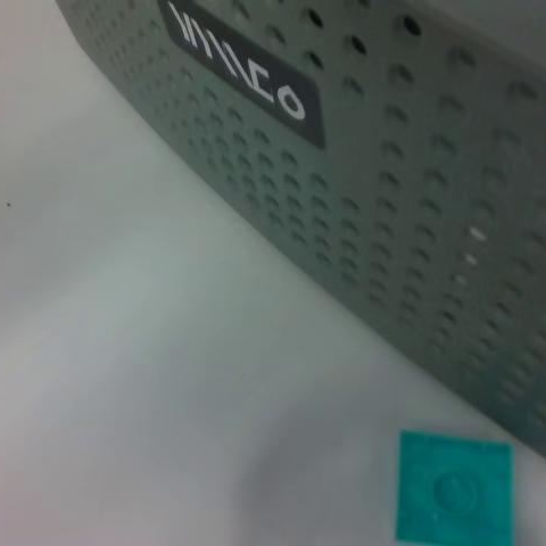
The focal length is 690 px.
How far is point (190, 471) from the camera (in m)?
0.222
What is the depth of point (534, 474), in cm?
20.4
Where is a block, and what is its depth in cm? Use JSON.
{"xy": [454, 488], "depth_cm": 19.8}
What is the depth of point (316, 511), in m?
0.210
